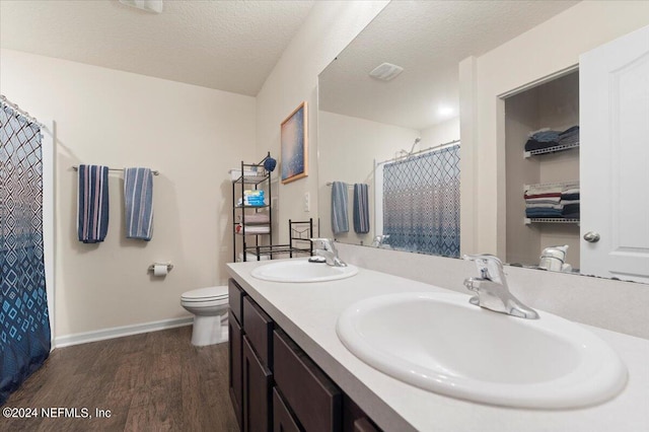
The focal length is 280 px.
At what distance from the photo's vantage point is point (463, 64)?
34.5 inches

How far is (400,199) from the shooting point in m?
1.15

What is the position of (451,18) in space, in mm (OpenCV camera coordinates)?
(423, -655, 919)

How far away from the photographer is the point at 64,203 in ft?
7.44

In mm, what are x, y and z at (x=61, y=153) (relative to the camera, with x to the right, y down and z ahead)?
(-2138, -507, 2248)

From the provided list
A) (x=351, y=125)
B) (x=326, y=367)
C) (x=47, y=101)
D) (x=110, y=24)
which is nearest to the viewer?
(x=326, y=367)

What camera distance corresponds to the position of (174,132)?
262 centimetres

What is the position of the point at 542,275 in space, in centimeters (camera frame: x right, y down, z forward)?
(52, 14, 66)

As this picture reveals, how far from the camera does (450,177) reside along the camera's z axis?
931 millimetres

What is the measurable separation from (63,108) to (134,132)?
1.62ft

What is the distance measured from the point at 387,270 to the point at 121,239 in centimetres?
242

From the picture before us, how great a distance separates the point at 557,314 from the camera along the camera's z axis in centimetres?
63

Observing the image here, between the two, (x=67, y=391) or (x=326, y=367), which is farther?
(x=67, y=391)

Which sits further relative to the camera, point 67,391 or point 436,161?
point 67,391

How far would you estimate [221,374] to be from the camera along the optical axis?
5.90 ft

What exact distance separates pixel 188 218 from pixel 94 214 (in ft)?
2.29

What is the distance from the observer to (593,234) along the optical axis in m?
0.61

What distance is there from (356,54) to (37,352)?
2.75 metres

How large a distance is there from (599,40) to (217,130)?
2817 millimetres

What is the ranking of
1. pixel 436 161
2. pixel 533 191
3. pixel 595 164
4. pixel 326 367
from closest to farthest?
1. pixel 326 367
2. pixel 595 164
3. pixel 533 191
4. pixel 436 161

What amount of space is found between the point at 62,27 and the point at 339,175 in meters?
2.14

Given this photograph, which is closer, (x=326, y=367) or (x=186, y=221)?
(x=326, y=367)

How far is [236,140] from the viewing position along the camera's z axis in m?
2.90
